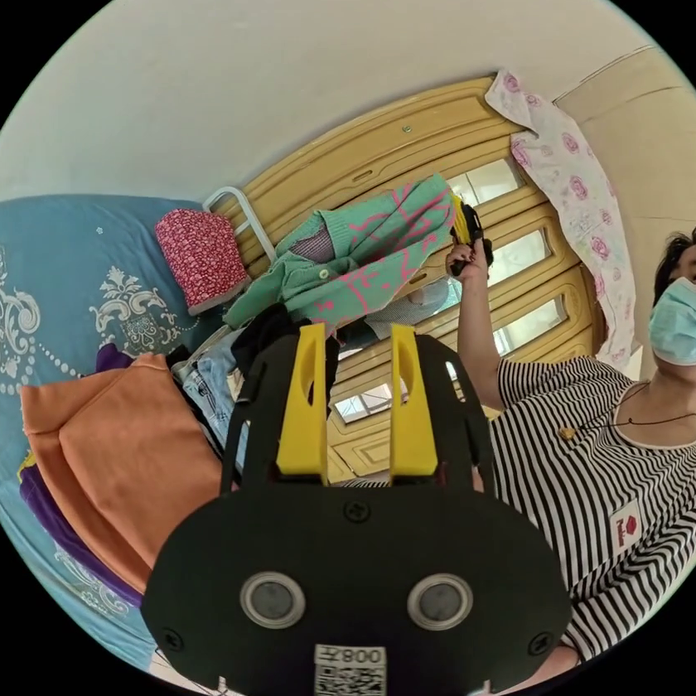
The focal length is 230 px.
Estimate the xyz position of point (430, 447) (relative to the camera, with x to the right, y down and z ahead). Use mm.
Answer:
(26, 32, 68)

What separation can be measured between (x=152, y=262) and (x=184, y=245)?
166 millimetres

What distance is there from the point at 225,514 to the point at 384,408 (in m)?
1.107

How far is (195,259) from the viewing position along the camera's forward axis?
594mm

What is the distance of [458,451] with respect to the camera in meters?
0.066

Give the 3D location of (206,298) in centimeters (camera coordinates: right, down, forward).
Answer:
(-41.7, -14.0, 60.9)

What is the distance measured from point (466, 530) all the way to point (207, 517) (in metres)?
0.065

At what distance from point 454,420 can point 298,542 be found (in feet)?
0.202

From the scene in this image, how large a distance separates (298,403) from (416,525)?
0.181 feet

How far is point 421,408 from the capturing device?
0.080m

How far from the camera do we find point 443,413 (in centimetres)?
7.7

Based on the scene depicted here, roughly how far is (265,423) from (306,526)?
0.128 feet

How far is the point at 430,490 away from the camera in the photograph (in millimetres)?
52

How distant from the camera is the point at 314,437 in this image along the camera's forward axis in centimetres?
7.2

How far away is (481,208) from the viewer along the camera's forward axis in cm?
66.4

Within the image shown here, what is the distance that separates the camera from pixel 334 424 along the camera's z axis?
1207 millimetres

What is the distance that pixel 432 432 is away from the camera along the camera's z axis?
0.237 feet

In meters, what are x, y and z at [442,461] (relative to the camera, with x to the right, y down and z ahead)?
(0.029, 0.035, 0.064)
